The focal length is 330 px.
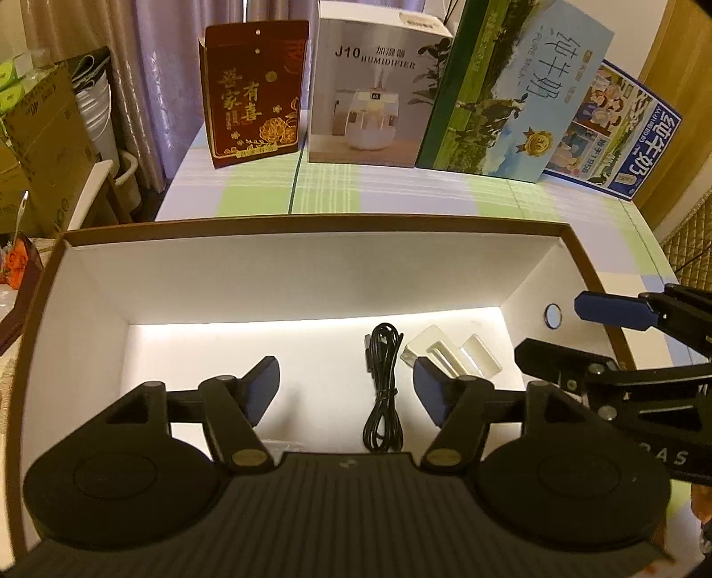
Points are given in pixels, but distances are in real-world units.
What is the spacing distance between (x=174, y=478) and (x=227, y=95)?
0.344 meters

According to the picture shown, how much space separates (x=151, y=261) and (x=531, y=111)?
423 mm

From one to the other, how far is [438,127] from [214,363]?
1.111 feet

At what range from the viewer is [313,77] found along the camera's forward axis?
28.9 centimetres

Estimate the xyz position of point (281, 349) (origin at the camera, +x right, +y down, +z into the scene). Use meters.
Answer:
(-0.051, 0.052, 0.247)

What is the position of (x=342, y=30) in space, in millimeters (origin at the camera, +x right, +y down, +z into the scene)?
(-5, -236, 245)

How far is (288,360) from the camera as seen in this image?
243 mm

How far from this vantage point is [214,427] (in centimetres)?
7.0

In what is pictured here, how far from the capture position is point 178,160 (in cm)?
130.1

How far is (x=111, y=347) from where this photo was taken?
19.9 cm

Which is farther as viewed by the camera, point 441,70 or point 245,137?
point 245,137

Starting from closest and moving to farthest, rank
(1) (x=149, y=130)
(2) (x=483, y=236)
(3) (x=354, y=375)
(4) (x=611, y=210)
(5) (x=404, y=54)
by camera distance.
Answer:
(2) (x=483, y=236) → (3) (x=354, y=375) → (5) (x=404, y=54) → (4) (x=611, y=210) → (1) (x=149, y=130)

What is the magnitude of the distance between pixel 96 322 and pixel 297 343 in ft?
0.506

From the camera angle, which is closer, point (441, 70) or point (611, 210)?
point (441, 70)

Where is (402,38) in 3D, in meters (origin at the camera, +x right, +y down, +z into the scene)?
(0.053, -0.235, 0.254)

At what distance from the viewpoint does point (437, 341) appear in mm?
238

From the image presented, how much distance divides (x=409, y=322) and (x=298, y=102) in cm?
26.4

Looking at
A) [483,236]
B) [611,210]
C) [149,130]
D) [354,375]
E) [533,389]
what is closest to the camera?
[533,389]

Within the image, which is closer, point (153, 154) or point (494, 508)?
point (494, 508)

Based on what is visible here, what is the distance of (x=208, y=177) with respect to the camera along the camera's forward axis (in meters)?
0.346

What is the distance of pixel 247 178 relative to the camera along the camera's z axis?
0.351 meters

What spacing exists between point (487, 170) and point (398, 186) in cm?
14.0

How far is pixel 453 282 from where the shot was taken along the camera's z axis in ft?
0.790
